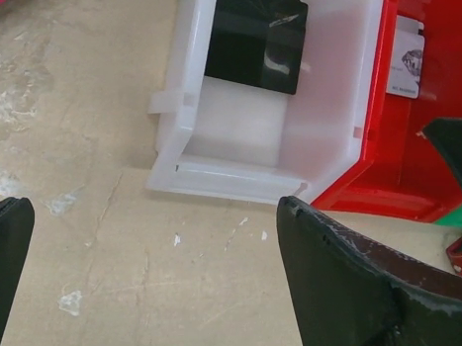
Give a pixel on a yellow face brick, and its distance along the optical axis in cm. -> no yellow face brick in view
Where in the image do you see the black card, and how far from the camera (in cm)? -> x=254, y=32, 31.2 cm
